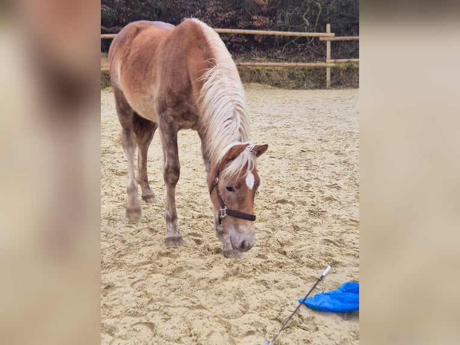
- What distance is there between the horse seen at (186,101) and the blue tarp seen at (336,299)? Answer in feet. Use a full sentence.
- The estimated distance from the blue tarp seen at (336,299) to the horse seen at (186,101) is 4.4 feet.
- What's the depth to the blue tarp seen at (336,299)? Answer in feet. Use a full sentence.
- The camera is separated from the blue tarp seen at (336,299) by 7.8 feet.
